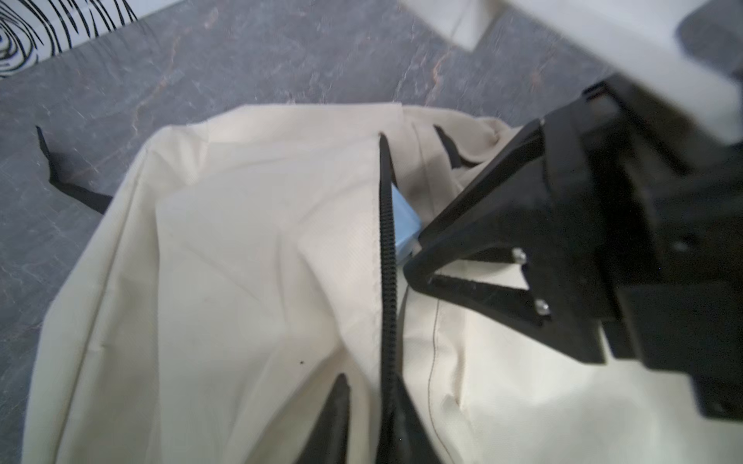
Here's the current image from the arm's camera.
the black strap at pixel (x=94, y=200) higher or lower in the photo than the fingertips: Higher.
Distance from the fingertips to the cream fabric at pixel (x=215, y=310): 10.0 centimeters.
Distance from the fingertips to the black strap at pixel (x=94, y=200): 30.4 centimeters.
